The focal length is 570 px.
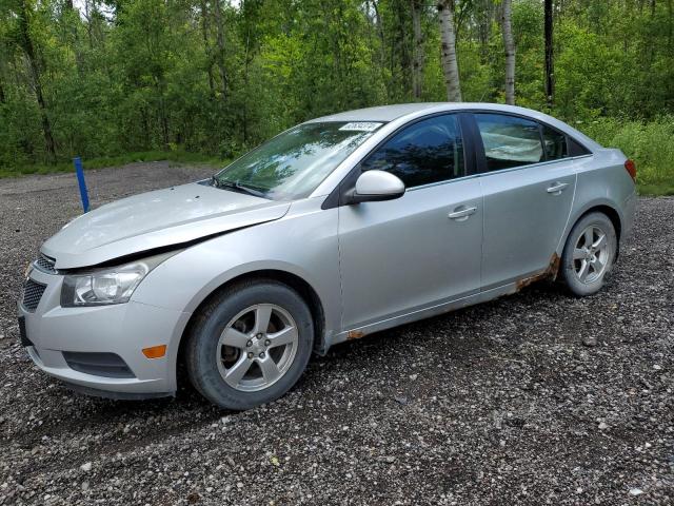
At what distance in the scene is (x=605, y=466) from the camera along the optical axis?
8.81 feet

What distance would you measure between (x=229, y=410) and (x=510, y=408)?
62.8 inches

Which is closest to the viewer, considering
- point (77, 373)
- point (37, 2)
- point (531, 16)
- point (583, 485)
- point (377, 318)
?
point (583, 485)

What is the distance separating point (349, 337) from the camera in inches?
141

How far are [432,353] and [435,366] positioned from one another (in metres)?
0.19

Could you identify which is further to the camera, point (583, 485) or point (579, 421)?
point (579, 421)

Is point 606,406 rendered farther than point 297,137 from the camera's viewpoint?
No

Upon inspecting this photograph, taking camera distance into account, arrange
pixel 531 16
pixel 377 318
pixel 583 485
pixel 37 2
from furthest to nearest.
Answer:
pixel 531 16, pixel 37 2, pixel 377 318, pixel 583 485

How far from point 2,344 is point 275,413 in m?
2.60

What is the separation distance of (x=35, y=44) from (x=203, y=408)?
20.9 m

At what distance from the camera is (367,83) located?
60.4ft

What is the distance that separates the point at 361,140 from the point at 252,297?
1.31 metres

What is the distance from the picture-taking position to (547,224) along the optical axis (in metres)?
4.33

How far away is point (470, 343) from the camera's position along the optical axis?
406cm

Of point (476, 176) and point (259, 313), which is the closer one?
point (259, 313)

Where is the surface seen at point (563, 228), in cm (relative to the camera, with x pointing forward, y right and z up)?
(446, 178, 19)

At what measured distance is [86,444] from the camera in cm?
305

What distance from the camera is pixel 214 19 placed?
1884 centimetres

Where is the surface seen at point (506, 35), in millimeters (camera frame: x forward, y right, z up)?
(12984, 3858, 4964)

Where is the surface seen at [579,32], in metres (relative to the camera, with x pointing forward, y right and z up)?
(23.39, 9.98, 9.07)

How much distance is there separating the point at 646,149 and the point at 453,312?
927 cm

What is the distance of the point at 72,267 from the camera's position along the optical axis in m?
3.00

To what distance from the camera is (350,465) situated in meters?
2.77
